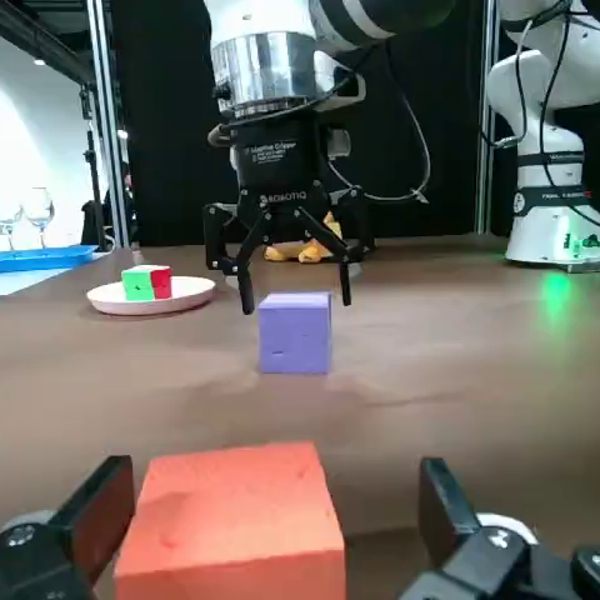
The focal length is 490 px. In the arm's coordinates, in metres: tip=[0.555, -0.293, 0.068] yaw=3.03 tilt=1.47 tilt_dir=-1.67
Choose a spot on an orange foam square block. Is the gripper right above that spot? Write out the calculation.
Orange foam square block: at (236, 524)
Where the gripper would land: (280, 489)
Offset right in the image: about -0.011 m
Offset up in the image: about -0.017 m
Image right, in the arm's axes = (cos(yaw), sin(yaw)) = (cos(3.03), sin(3.03)) = (-0.994, 0.111)
Image up, in the arm's axes = (-sin(yaw), cos(yaw)) = (-0.111, -0.994)
Move = offset right * image right + offset up * image up = -0.011 * (-0.994, 0.111) + (-0.017) * (-0.111, -0.994) = (0.013, 0.016) m
New position = tip + move = (0.555, -0.293) + (0.013, 0.016) = (0.568, -0.277) m
Length of the move = sqrt(0.013^2 + 0.016^2) = 0.021 m
Lined up (within 0.02 m)? 0.021 >= 0.02, so no
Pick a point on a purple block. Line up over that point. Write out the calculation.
Purple block: at (293, 319)
Where the gripper would land: (280, 489)
Offset right in the image: about -0.008 m (measured in the arm's xy plane; from this camera angle, the point appears right of the landing spot)
Offset up in the image: about 0.259 m
Image right, in the arm's axes = (cos(yaw), sin(yaw)) = (cos(3.03), sin(3.03)) = (-0.994, 0.111)
Image up, in the arm's axes = (-sin(yaw), cos(yaw)) = (-0.111, -0.994)
Move = offset right * image right + offset up * image up = -0.008 * (-0.994, 0.111) + 0.259 * (-0.111, -0.994) = (-0.021, -0.258) m
New position = tip + move = (0.555, -0.293) + (-0.021, -0.258) = (0.534, -0.551) m
Length of the move = sqrt((-0.021)^2 + (-0.258)^2) = 0.259 m
Already lined up (within 0.02 m)? 0.259 >= 0.02, so no
